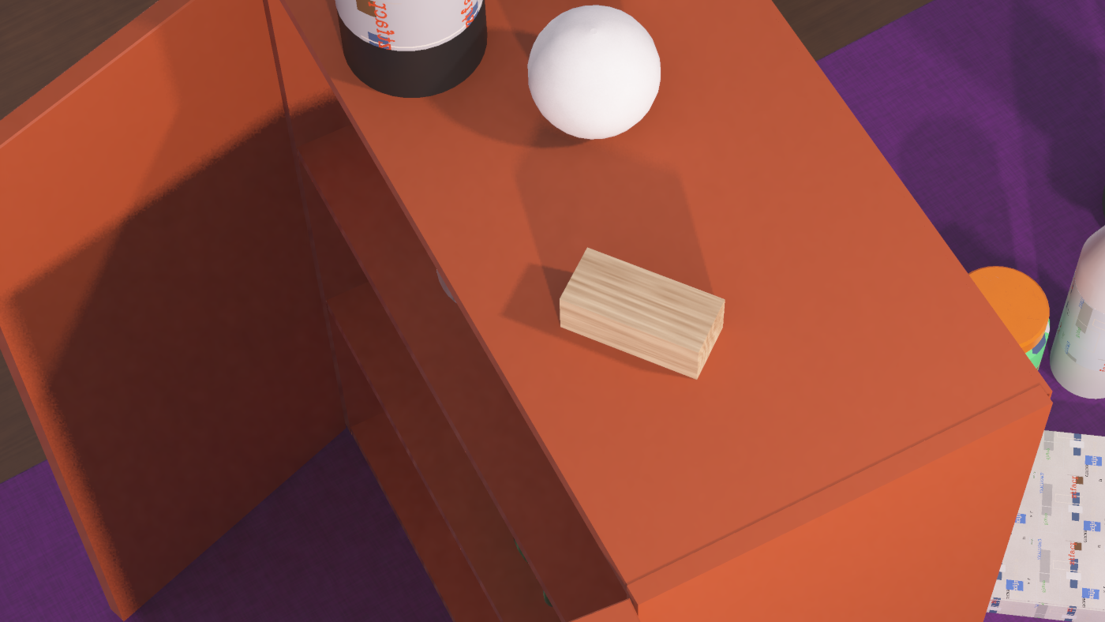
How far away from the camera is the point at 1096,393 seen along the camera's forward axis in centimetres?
177.0

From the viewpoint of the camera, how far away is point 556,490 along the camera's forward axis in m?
1.343

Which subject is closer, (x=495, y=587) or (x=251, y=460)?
(x=495, y=587)

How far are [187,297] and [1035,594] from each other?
615 millimetres

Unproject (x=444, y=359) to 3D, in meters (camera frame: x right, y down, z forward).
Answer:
(-0.061, 0.027, 1.387)

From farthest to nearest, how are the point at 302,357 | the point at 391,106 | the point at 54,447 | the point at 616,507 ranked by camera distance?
1. the point at 302,357
2. the point at 54,447
3. the point at 391,106
4. the point at 616,507

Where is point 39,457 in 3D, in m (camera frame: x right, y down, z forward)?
(-0.532, 0.152, 2.547)

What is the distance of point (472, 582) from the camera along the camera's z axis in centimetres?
170.1

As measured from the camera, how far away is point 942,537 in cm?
124.0

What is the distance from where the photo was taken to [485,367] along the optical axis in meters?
1.384

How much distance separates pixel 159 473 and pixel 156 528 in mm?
61

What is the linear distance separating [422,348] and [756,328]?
266 millimetres

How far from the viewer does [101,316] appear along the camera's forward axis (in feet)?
4.690

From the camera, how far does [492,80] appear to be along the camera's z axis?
1269mm

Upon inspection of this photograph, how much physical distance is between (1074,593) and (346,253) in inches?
21.54

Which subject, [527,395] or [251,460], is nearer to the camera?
[527,395]

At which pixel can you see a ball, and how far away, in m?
(593, 72), 1.196 m

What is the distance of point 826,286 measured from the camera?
1201 millimetres
